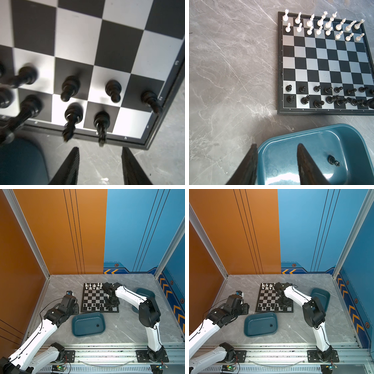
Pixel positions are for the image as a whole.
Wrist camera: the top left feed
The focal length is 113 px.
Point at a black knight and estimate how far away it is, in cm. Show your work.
Pixel: (101, 123)
Edge pixels: (101, 110), (101, 146)
Apparent span = 146 − 110 = 36 px
True span ≈ 3.4 cm
Depth = focal length × true span / apparent span = 113 × 3.4 / 36 = 10.7 cm
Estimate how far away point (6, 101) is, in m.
0.109
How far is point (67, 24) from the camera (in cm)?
9.1
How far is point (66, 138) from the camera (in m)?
0.092
